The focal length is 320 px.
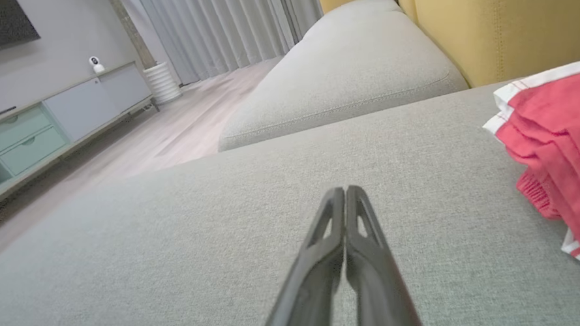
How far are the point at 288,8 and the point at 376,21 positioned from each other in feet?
8.60

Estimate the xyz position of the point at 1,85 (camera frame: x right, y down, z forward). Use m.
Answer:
(-1.889, -0.513, 2.367)

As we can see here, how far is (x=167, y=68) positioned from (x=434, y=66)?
11.121 ft

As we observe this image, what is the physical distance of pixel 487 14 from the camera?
0.47m

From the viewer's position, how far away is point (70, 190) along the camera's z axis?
2060mm

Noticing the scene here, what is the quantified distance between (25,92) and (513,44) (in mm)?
2995

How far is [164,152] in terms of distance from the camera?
6.603 ft

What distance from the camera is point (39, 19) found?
270.6 centimetres

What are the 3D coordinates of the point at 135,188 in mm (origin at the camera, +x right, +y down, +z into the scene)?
(-228, 38, 520)

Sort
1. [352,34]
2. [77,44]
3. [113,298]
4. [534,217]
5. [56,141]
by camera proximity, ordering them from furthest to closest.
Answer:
1. [77,44]
2. [56,141]
3. [352,34]
4. [113,298]
5. [534,217]

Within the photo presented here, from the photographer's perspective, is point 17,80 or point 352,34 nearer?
point 352,34

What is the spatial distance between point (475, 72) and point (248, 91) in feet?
7.49

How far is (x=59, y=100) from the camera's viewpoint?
7.873ft

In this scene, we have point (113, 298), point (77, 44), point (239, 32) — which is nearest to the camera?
point (113, 298)

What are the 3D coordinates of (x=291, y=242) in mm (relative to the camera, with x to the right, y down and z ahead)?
(2, 62, 252)

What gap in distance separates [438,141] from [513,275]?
0.517ft

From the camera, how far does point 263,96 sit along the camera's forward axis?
796 millimetres

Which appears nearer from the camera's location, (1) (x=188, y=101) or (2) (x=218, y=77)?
(1) (x=188, y=101)

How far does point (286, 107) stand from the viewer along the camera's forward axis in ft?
2.29

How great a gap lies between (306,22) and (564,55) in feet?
11.36

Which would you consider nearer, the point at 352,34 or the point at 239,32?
the point at 352,34

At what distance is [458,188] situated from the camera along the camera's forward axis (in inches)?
8.93

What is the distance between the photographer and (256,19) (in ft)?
12.16
